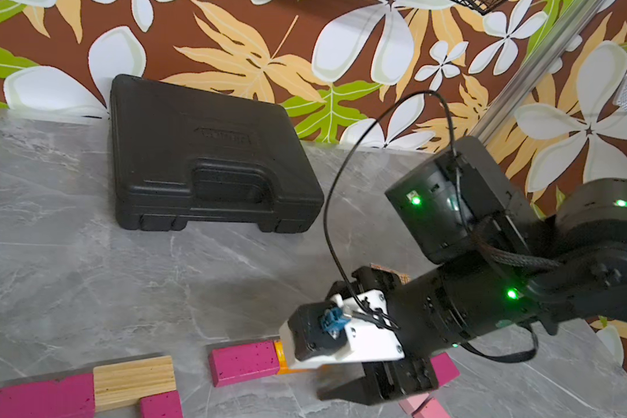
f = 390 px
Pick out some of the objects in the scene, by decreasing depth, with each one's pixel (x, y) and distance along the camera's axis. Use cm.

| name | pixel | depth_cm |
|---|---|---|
| black plastic tool case | [180, 155] | 41.1 |
| pink wooden block | [229, 365] | 34.5 |
| natural wood block | [122, 384] | 30.3 |

